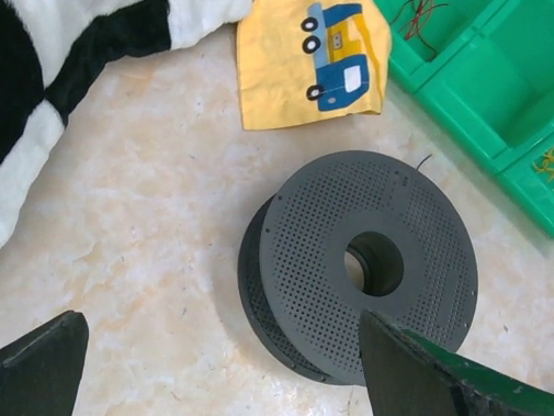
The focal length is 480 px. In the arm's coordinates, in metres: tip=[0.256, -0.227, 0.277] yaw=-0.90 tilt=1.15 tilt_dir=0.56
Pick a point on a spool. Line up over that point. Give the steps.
Spool: at (359, 208)
Where the gripper would land: (147, 365)
Gap right in the image ≈ 0.163 m
Gap up in the image ≈ 0.128 m
Image right, in the arm's axes = (cos(yaw), sin(yaw)) = (cos(-0.90), sin(-0.90)) = (0.622, -0.783)
Image up, in the arm's axes = (-sin(yaw), cos(yaw)) = (0.783, 0.622)
Move = gap right × image right + gap up × image up = 0.163 × (0.622, -0.783) + 0.128 × (0.783, 0.622) = (0.202, -0.048) m
New position = tip + move = (0.256, -0.227) + (0.202, -0.048) = (0.458, -0.275) m
Distance to move = √(0.202² + (-0.048)²) = 0.208 m
Lined up before the move (within 0.02 m)? 0.208 ≥ 0.02, so no
